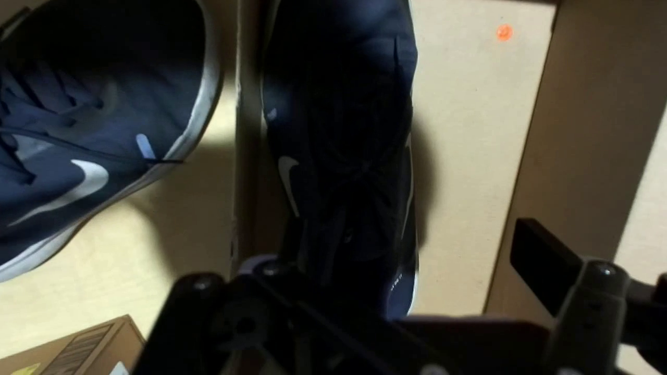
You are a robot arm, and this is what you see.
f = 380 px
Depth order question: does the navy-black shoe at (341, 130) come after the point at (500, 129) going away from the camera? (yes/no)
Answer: No
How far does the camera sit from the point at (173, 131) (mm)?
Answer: The point at (173, 131) sits about 264 millimeters away.
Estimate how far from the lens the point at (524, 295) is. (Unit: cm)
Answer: It's 32.9 centimeters away.
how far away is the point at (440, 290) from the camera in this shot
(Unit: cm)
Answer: Estimated at 37.2 centimeters.
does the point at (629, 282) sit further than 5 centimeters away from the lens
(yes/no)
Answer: Yes
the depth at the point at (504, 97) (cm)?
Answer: It's 32.0 centimeters away.
